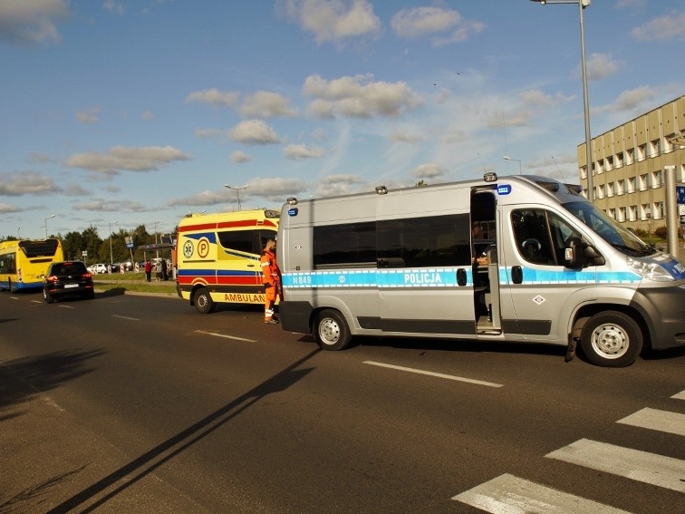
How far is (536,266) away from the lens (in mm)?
8129

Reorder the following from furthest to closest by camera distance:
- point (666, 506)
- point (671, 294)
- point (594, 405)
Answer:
point (671, 294) > point (594, 405) > point (666, 506)

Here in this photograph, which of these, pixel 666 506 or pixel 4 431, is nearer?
pixel 666 506

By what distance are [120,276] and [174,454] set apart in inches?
2010

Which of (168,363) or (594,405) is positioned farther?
(168,363)

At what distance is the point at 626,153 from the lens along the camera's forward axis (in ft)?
173

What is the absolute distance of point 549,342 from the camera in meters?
8.11

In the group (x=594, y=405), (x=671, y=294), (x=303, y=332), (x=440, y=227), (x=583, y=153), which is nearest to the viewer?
(x=594, y=405)

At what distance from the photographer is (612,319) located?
761 centimetres

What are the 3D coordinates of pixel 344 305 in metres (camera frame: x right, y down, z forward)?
(0.04, 0.82, 9.98)

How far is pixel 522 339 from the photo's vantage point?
8.28 meters

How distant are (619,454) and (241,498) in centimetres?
298

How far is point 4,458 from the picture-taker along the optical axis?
5528mm

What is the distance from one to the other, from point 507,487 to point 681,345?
4.93 metres

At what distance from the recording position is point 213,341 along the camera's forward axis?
12.2m

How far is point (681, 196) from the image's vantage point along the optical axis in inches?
530

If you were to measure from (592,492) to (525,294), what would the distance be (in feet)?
14.0

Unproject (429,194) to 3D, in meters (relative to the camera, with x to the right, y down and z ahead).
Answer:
(1.33, -0.96, 9.11)

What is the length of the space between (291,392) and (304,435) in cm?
174

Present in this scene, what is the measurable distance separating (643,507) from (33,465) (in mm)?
4935

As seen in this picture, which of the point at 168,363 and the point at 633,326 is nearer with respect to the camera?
the point at 633,326

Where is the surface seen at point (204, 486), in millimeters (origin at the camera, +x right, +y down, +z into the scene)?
(-1068, 1771, 4559)

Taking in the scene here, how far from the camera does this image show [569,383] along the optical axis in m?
7.05
